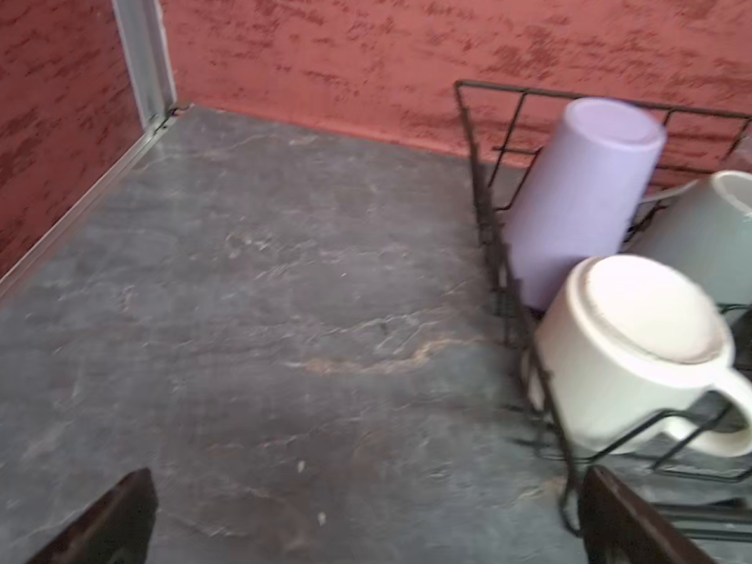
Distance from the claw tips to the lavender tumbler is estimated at 9.3 inches.
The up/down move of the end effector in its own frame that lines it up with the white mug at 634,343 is 1.8 inches down.
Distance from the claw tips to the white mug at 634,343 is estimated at 7.0 inches.
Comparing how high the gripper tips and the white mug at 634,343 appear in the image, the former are lower.
